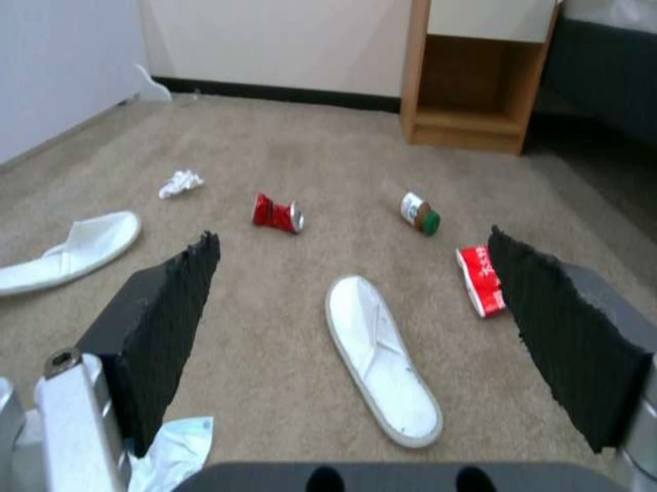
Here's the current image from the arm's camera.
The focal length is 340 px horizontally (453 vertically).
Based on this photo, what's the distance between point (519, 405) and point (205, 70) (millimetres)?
1476
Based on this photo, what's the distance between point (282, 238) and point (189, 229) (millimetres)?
210
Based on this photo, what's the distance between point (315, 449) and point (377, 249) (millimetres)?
384
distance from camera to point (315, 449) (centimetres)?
41.8
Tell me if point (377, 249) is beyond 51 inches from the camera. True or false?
False.
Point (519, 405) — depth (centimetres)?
47.5
